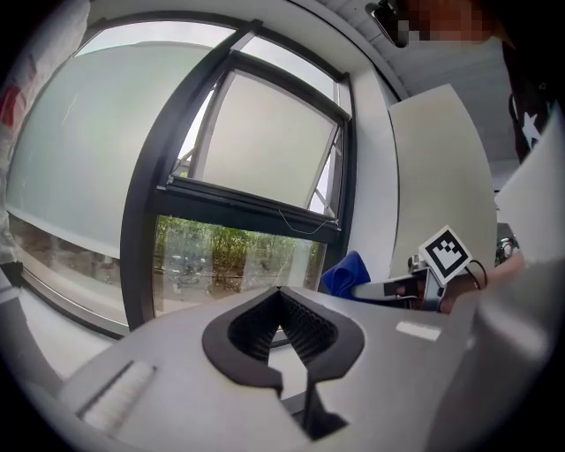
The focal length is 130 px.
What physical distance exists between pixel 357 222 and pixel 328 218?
0.18m

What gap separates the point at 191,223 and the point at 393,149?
1.04 m

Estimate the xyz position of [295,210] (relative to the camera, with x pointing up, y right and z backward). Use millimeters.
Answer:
(60, 63, -574)

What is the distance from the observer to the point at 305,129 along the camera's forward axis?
0.77 meters

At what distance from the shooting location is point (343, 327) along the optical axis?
5.3cm

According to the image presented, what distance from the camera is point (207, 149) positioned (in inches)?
24.00

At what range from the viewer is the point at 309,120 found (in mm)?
759

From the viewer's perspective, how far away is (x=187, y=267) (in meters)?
0.53

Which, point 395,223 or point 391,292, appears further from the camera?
point 395,223

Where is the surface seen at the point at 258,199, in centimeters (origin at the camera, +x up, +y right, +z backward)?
(9.6, -8.7, -50.0)

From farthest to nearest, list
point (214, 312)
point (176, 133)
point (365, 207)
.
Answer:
point (365, 207) > point (176, 133) > point (214, 312)

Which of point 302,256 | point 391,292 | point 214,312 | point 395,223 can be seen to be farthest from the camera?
point 302,256

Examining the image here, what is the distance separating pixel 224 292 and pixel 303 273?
1.558 feet

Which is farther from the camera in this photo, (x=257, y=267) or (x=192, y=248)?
(x=257, y=267)

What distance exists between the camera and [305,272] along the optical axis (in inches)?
31.85

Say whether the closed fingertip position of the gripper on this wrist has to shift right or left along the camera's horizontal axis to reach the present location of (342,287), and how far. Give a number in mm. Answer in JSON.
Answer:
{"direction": "right", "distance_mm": 96}

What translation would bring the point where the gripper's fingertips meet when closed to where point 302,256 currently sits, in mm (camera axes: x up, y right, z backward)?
(-142, 121, -674)

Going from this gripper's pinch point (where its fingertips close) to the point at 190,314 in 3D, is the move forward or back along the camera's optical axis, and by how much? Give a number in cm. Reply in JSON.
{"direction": "back", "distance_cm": 5.1}

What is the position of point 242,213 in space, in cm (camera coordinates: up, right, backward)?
(4.1, -14.5, -48.9)

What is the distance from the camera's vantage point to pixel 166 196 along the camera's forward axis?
36.4 centimetres

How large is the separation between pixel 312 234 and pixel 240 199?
376mm

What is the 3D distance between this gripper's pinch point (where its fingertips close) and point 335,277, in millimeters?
134

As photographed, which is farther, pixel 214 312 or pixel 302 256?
pixel 302 256

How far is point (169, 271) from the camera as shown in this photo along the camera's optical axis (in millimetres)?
490

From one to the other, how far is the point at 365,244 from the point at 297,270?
0.42m

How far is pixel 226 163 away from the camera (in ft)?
2.12

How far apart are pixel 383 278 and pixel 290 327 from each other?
2.057 ft
